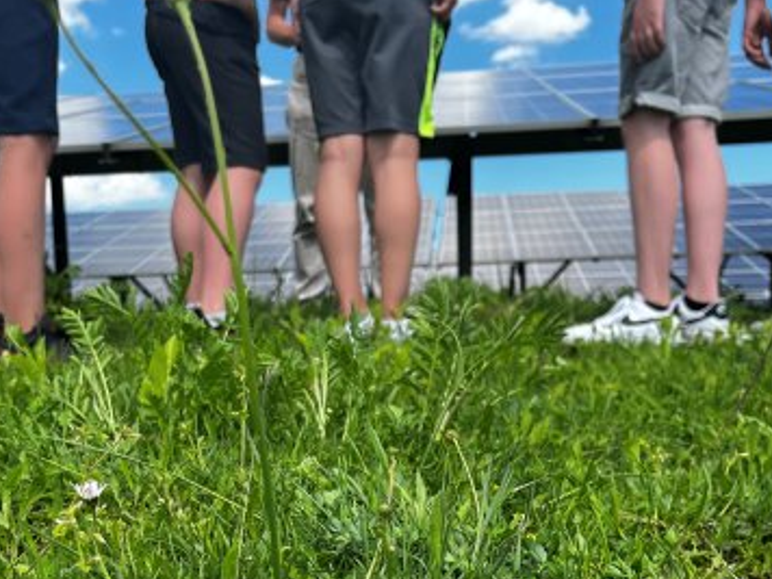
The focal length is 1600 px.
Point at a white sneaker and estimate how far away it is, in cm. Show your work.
Location: (623, 324)
Edge pixels: (562, 335), (673, 315)
Span in the image = sqrt((673 - 562)**2 + (335 - 315)**2) = 113 px
Real span ~ 27.7 cm
Distance from the camera = focal length * real span / span in the image = 1600 * 27.7 / 113 = 392.2 cm
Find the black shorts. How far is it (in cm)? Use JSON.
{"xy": [224, 81], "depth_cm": 371.9}
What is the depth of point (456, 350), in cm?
263.4
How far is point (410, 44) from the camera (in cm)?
359.8
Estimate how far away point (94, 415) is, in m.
2.599
